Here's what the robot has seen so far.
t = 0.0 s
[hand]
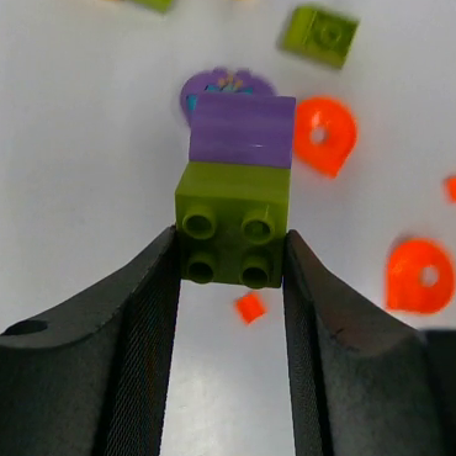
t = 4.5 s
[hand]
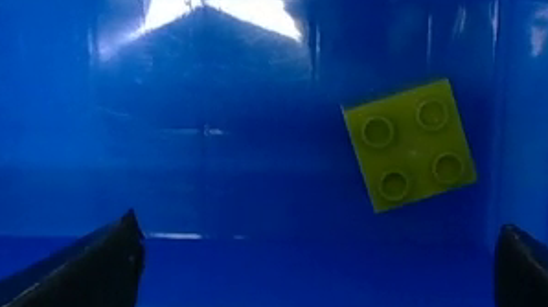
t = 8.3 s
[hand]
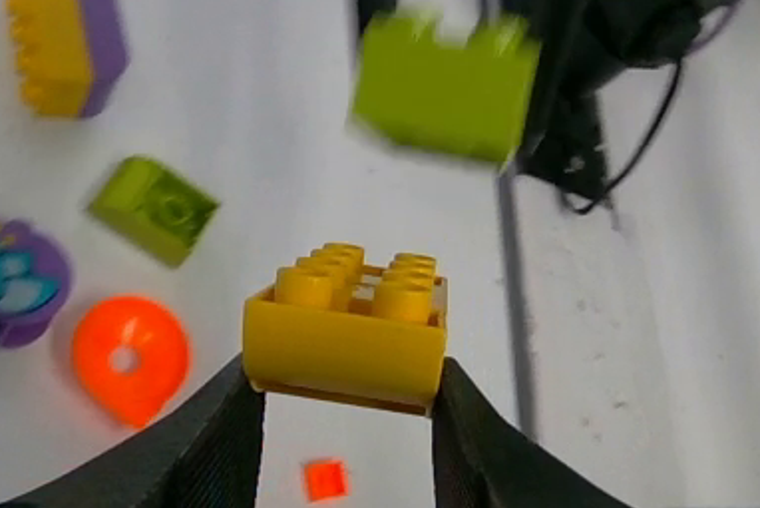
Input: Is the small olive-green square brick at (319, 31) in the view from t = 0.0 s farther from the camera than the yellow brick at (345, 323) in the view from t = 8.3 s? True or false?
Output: True
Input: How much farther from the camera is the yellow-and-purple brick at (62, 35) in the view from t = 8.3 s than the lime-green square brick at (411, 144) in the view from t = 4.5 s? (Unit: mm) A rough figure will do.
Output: 125
